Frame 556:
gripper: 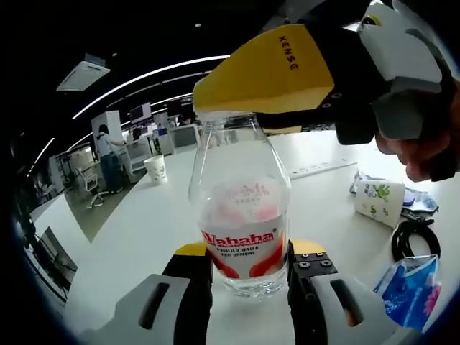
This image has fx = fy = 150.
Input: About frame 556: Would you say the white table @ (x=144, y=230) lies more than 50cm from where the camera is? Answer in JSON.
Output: {"value": false}
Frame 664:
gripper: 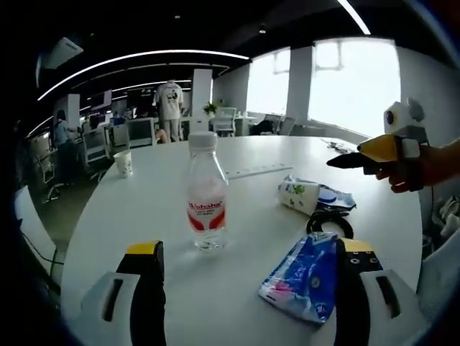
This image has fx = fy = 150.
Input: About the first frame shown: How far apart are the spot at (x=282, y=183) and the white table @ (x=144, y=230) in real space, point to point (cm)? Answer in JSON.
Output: {"value_cm": 27.6}
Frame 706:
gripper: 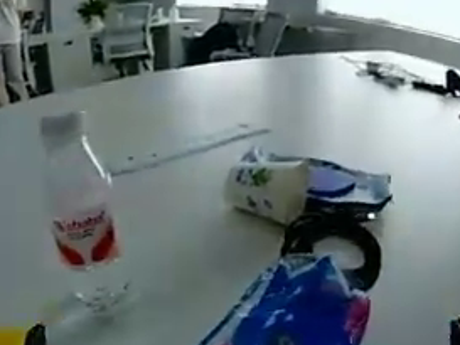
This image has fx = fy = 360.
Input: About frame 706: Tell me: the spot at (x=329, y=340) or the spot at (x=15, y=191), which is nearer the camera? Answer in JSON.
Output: {"value": "spot at (x=329, y=340)"}
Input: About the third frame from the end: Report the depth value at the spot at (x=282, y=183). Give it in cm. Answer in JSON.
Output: {"value_cm": 7.1}
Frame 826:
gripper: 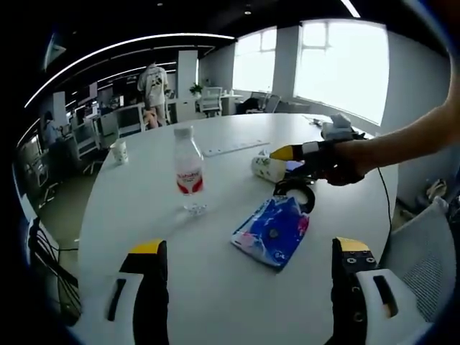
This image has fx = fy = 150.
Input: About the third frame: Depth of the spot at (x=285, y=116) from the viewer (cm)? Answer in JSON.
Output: {"value_cm": 73.8}
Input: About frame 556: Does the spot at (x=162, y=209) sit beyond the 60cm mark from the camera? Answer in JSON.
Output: {"value": false}
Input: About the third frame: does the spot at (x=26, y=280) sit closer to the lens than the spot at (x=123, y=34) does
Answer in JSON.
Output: {"value": true}
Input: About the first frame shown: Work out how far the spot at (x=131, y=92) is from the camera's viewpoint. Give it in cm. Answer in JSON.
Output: {"value_cm": 326.9}
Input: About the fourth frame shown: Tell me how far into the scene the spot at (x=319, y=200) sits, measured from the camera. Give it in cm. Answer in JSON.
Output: {"value_cm": 34.8}
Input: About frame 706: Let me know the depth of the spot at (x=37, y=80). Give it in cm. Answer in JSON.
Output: {"value_cm": 271.1}
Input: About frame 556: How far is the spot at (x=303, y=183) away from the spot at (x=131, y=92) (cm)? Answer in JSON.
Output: {"value_cm": 547.3}
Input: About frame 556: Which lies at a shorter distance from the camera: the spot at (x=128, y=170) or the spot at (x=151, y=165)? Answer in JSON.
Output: {"value": "spot at (x=151, y=165)"}
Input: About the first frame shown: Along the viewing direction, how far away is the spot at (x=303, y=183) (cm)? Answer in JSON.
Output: {"value_cm": 31.8}
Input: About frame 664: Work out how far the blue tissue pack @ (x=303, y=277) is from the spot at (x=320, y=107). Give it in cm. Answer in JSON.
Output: {"value_cm": 292.5}
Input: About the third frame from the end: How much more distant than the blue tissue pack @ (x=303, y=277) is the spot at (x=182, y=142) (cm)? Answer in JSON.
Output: {"value_cm": 71.4}
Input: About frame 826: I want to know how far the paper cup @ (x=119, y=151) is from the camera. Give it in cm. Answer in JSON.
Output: {"value_cm": 42.5}
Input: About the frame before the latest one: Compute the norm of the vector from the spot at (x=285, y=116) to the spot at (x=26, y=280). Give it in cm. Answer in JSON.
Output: {"value_cm": 58.4}
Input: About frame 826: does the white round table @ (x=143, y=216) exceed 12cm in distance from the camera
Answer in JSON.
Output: {"value": true}
